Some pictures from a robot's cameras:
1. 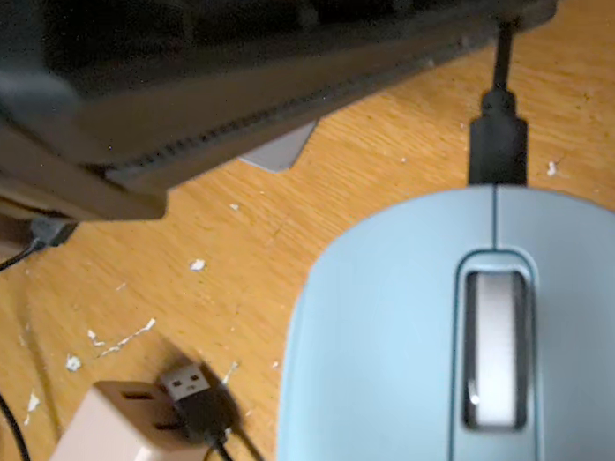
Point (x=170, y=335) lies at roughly two hundred forty millimetres from the camera.
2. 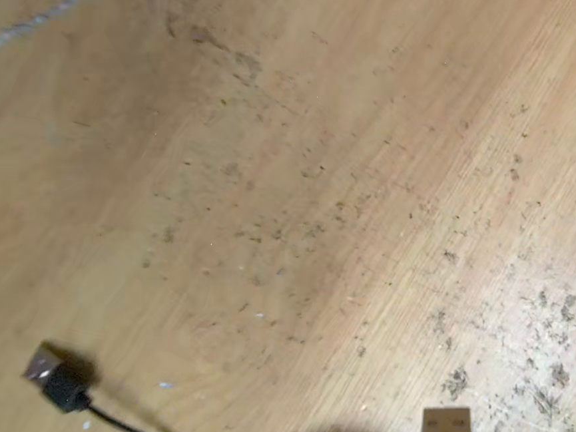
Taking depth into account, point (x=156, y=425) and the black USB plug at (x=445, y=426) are one hundred sixty-one millimetres apart.
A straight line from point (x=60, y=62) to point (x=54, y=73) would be five millimetres long.
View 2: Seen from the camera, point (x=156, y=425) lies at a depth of two hundred twenty-one millimetres.
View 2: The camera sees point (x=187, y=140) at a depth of two hundred twenty-two millimetres.
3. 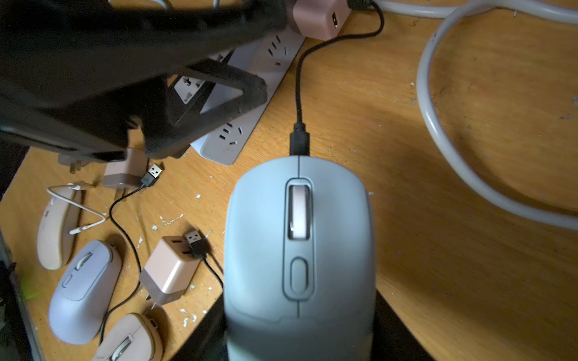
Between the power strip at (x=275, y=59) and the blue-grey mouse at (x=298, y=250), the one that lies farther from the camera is the power strip.
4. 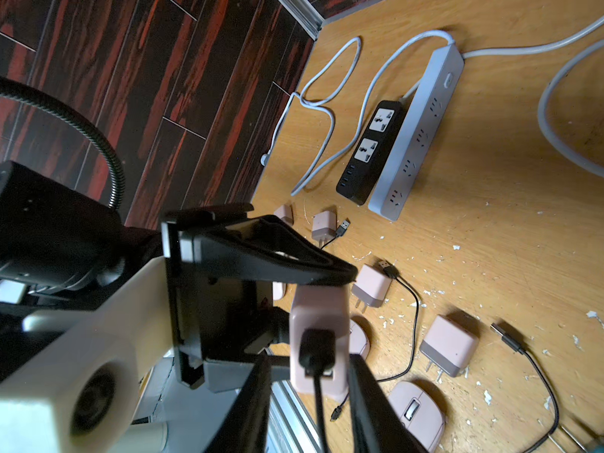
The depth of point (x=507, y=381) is two hundred forty-two millimetres.
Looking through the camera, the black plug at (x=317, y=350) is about one hundred three millimetres away.
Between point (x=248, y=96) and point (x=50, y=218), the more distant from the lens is point (x=248, y=96).
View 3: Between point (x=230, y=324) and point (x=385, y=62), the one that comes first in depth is point (x=230, y=324).
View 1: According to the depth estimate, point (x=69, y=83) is seventy millimetres from the camera.
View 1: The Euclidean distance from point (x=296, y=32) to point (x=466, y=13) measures twenty-eight millimetres.
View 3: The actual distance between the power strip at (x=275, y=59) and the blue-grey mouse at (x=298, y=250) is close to one hundred seventy-eight millimetres.
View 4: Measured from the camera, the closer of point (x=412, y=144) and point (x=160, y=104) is point (x=412, y=144).
